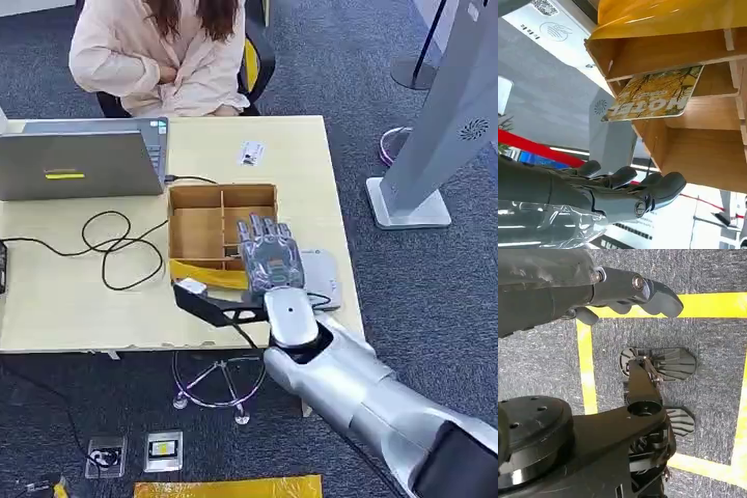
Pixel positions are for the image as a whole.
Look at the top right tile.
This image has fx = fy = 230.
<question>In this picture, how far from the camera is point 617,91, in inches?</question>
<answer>around 7.9 in</answer>
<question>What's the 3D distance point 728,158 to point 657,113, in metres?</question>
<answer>around 0.145 m</answer>
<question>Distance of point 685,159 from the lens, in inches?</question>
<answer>around 9.9 in</answer>
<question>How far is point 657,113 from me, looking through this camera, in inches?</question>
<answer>around 4.6 in</answer>
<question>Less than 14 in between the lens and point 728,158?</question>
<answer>yes</answer>
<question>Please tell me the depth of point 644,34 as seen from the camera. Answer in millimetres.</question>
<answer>around 143 mm</answer>
